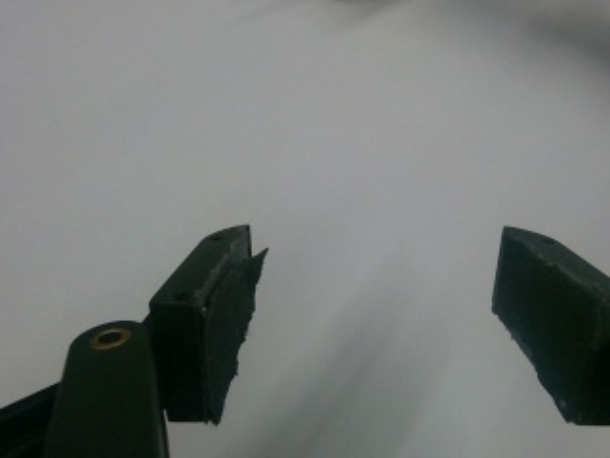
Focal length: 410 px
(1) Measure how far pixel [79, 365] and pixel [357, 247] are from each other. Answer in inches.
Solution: 5.9 inches
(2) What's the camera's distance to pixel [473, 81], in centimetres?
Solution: 29.5 centimetres
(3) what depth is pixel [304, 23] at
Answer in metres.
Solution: 0.326 metres
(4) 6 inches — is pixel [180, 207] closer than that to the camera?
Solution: Nope
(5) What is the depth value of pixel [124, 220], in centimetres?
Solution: 20.3 centimetres
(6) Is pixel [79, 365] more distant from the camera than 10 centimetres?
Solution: Nope
